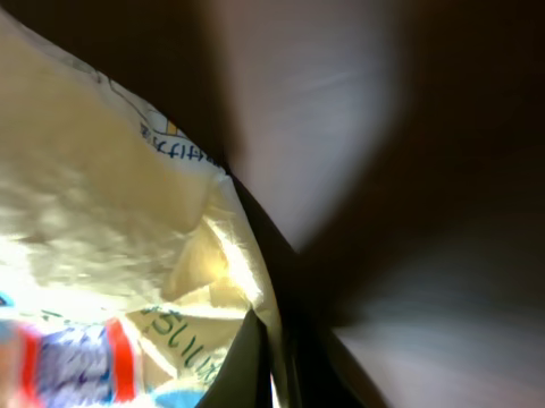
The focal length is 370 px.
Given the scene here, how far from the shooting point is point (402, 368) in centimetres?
8.9

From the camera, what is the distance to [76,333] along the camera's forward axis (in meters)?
0.128

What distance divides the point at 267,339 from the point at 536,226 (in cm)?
5.1

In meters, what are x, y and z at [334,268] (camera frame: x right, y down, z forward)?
(0.013, 0.014, 0.080)

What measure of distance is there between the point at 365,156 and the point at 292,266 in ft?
0.113

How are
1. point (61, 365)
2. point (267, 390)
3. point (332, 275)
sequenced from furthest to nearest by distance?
point (61, 365) > point (332, 275) > point (267, 390)

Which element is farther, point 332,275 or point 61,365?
point 61,365

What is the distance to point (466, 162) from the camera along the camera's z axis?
54mm

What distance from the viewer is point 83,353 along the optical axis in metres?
0.128

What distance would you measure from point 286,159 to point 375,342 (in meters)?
0.051

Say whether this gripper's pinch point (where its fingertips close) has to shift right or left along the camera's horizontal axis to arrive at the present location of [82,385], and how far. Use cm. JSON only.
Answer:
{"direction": "left", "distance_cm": 6.7}

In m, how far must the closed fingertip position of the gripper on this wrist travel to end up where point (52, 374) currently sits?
0.091

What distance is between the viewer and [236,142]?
71 millimetres

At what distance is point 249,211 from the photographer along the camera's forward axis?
8.1 cm

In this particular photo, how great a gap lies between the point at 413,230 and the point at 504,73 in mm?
29

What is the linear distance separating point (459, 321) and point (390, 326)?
1.5cm

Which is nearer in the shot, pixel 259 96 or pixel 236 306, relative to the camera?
pixel 259 96

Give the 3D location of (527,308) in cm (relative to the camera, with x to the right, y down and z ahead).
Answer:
(4.4, 1.8, 6.4)

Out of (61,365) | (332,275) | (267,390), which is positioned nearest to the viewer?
(267,390)

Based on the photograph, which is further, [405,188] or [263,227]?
[263,227]

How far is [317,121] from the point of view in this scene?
0.199 feet

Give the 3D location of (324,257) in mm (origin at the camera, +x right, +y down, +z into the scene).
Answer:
(11, 12, 79)

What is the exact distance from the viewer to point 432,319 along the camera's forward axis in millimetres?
75

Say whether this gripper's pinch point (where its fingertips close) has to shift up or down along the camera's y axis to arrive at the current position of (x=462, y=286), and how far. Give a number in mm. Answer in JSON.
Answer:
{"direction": "up", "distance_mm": 19}

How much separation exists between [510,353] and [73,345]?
0.433 feet

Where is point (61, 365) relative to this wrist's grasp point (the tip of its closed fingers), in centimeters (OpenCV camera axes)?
(-7.5, 2.4, 3.6)

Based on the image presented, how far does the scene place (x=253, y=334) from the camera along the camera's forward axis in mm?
76
